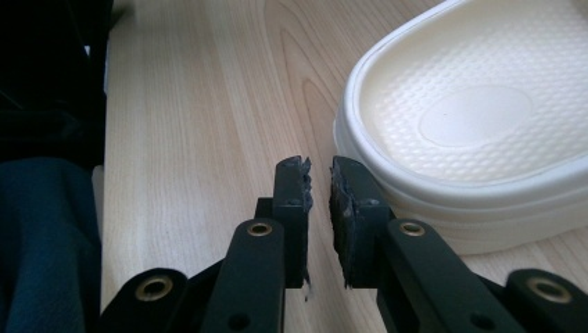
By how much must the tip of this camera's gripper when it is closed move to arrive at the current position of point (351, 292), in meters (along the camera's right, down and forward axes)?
(0.014, 0.043, 0.007)

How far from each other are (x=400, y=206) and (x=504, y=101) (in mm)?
73

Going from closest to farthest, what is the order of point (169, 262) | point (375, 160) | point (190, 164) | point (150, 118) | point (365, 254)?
point (365, 254)
point (375, 160)
point (169, 262)
point (190, 164)
point (150, 118)

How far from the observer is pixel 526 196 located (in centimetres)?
8.3

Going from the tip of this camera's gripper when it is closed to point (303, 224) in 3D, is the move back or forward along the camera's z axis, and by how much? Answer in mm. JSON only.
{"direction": "back", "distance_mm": 37}

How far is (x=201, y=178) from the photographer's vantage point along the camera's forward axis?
0.519 ft

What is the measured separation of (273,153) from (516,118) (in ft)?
0.349

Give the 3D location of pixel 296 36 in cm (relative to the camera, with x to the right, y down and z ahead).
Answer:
(0.2, -8.4, 19.5)

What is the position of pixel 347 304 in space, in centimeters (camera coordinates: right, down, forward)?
(2.1, 5.4, 11.8)

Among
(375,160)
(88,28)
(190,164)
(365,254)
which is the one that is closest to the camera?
(365,254)

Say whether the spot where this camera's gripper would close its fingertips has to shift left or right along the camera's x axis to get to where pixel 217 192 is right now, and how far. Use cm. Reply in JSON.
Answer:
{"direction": "left", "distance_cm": 4.7}

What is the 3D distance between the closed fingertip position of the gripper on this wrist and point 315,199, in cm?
1.9

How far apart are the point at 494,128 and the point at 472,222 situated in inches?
1.98

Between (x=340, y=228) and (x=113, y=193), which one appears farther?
(x=113, y=193)

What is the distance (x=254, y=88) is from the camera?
0.593 feet

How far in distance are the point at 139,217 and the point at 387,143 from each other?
0.127 meters

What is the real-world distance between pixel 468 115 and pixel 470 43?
0.044 metres

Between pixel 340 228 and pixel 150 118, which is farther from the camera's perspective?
pixel 150 118

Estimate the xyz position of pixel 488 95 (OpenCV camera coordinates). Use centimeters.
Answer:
(8.5, -3.1, 13.0)

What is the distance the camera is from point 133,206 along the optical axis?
159 mm

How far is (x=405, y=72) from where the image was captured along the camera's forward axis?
14.0 cm

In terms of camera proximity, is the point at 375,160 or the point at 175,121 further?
the point at 175,121

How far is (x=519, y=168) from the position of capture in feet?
0.328

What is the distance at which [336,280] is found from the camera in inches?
4.81

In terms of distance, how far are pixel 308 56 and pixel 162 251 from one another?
0.447 feet

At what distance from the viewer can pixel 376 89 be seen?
0.438ft

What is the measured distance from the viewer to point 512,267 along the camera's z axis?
9.3cm
